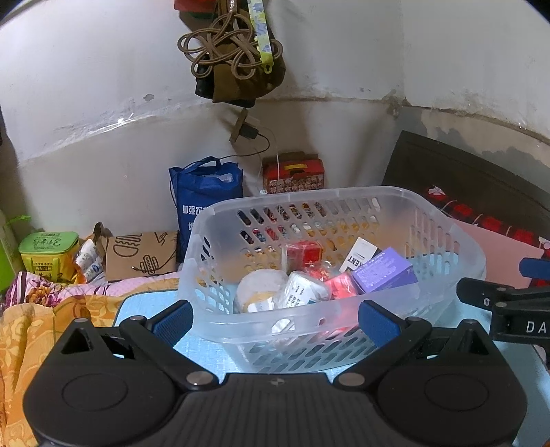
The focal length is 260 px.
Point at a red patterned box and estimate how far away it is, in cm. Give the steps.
Position in the image: (292, 174)
Edges: (261, 175), (324, 168)
Apparent span = sqrt((324 - 261)^2 + (175 - 168)^2) = 63 px
Real span: about 26.5 cm
Distance from the camera = focal length * real span / apparent span = 260 * 26.5 / 63 = 109.4 cm
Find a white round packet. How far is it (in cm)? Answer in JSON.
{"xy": [257, 292], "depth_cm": 26.2}
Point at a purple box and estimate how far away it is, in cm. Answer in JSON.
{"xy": [385, 272], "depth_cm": 22.0}
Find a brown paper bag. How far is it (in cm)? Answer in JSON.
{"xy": [141, 254], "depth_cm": 87.1}
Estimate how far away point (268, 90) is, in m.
0.670
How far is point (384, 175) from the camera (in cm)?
121.9
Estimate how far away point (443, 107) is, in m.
0.848
